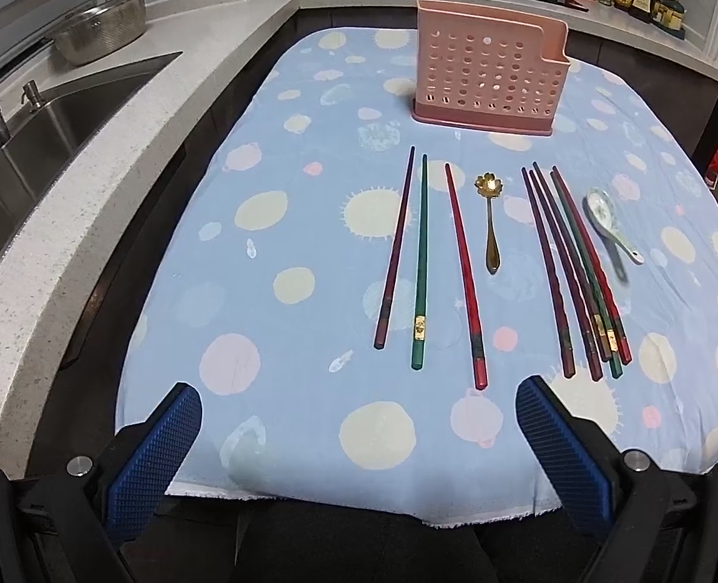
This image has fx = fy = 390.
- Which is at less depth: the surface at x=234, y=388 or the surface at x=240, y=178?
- The surface at x=234, y=388 is nearer the lens.
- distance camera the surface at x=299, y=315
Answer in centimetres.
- About 28.6 cm.
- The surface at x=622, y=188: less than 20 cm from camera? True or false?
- false
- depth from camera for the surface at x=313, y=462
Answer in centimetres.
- Somewhere near 22.2 cm.
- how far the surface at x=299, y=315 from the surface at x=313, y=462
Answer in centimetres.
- It comes to 11.1 cm.
